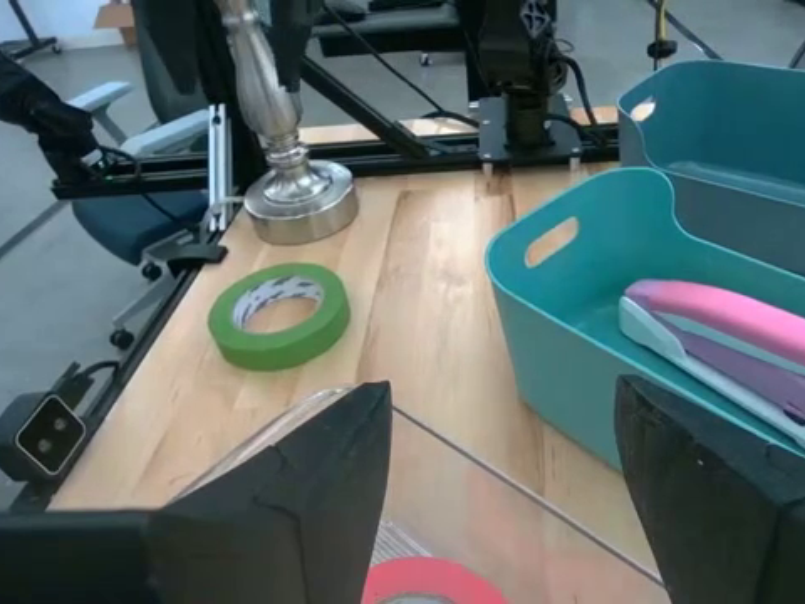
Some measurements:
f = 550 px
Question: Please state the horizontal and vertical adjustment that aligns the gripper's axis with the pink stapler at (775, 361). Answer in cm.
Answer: The in-plane displacement from the gripper axis to the pink stapler at (775, 361) amounts to 18.8 centimeters to the right and 9.5 centimeters down.

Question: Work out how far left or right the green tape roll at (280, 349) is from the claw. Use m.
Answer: Seen from the wrist camera, the green tape roll at (280, 349) is offset from the fingertips by 0.153 meters to the left.

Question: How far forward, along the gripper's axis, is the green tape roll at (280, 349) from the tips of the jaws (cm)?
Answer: For the fingertips to be even with the green tape roll at (280, 349), the arm must advance 30.3 centimeters.

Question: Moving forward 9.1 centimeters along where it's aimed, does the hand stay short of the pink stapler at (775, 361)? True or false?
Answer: True.

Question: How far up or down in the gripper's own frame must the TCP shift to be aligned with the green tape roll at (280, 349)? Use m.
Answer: The TCP, moving up or down in the gripper frame to center on the green tape roll at (280, 349), needs to go 0.132 meters down.

